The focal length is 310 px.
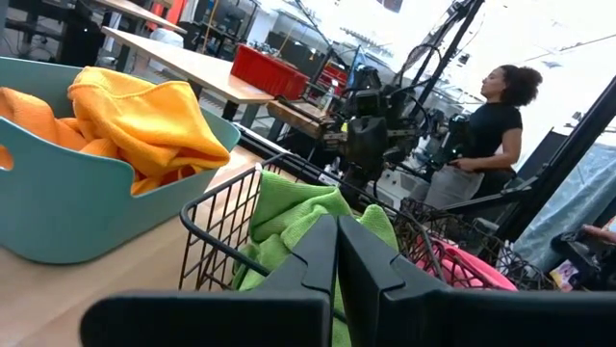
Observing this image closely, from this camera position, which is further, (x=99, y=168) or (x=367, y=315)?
(x=99, y=168)

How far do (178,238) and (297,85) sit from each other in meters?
2.012

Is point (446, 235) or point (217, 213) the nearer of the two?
point (217, 213)

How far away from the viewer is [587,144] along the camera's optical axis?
0.621 m

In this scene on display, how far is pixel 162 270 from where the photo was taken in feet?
1.020

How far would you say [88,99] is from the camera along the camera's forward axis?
0.284m

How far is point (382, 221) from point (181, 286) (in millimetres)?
208

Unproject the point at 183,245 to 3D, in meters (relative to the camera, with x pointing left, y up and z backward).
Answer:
(0.146, -0.079, -0.356)

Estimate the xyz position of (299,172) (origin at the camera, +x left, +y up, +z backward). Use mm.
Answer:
(26, 11, -781)

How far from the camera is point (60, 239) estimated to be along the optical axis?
0.822 ft

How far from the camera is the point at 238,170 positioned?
643mm

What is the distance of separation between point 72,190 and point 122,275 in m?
0.096

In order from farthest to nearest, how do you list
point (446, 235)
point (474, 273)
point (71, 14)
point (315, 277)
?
point (71, 14)
point (446, 235)
point (474, 273)
point (315, 277)

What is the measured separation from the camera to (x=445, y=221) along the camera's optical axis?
2.317 feet

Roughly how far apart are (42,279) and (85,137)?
147 millimetres

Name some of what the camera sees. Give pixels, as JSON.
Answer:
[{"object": "person", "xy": [486, 130]}]

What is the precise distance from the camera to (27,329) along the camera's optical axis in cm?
21.0

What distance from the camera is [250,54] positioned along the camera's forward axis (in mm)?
2060
